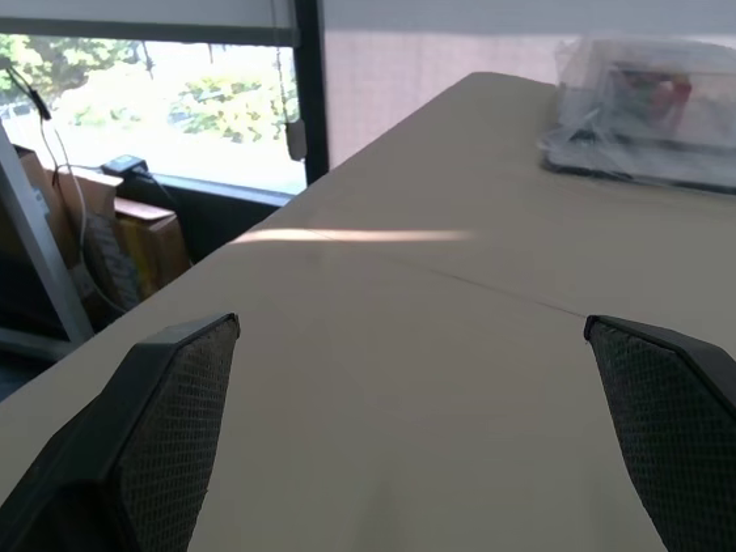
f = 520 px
Nearer to camera: the surface at (368, 45), or the surface at (685, 62)? -> The surface at (685, 62).
Need depth of the surface at (136, 410) from the camera. A rough figure will do. -> 63 mm.
Now determine: the surface at (540, 165) or the surface at (527, 60), which is farther from the camera? -> The surface at (527, 60).
How far does the surface at (533, 182) lie from the point of view of this shot? A rough figure will do. -> 415 mm.
Guess how far the surface at (517, 298) is from the lens. A rough figure will do. -> 292 mm.
Estimate the real-world distance between the surface at (533, 182) and the surface at (136, 410). A rough figure will do. -> 397 mm.
